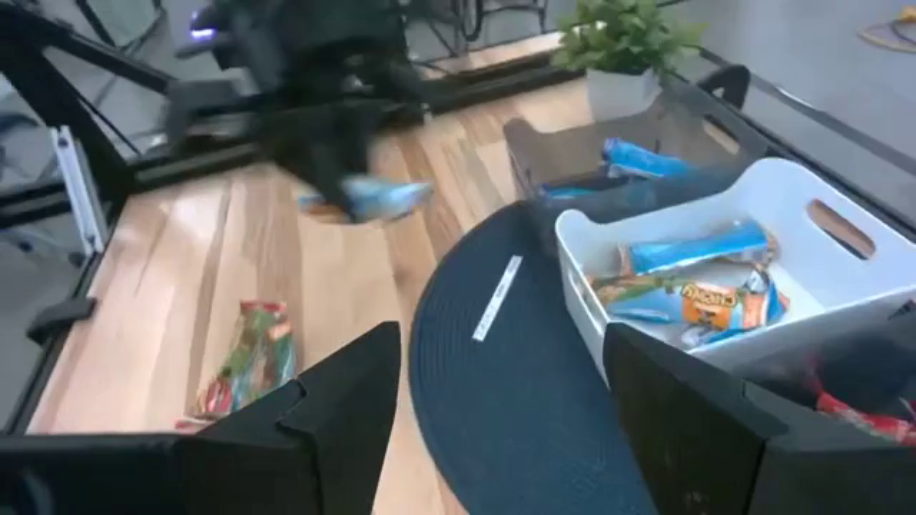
Input: How far is the white bin near (848, 291) displaced sideways from the gripper fingers? Answer in cm.
Output: right 26.0 cm
Input: how far ahead of the gripper tips is the white bin near (848, 291) along its axis
Answer in cm.
Output: 19.9 cm
